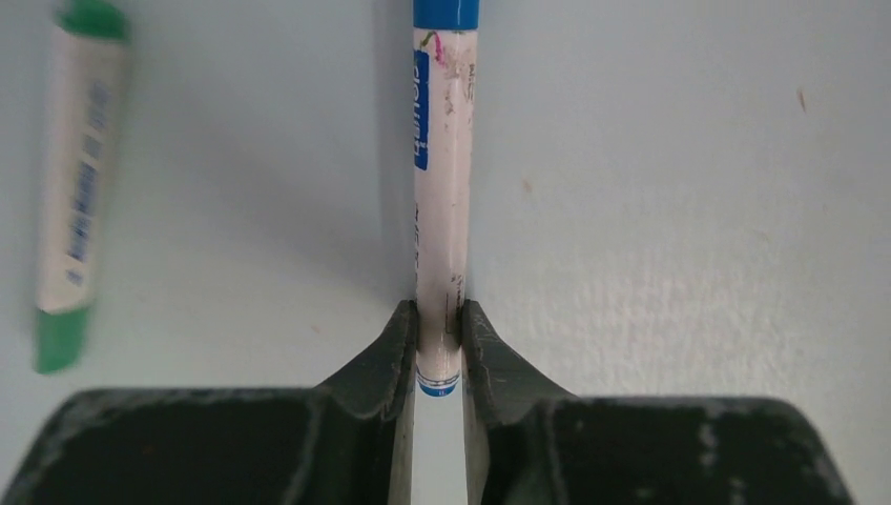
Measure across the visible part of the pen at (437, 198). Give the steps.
True size ≈ 1.4 cm
Opposite edges: (415, 198), (468, 198)
Apparent size = 468 - 415 = 53 px
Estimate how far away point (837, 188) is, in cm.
13.3
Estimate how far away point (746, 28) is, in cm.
11.1
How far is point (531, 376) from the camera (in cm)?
8.5
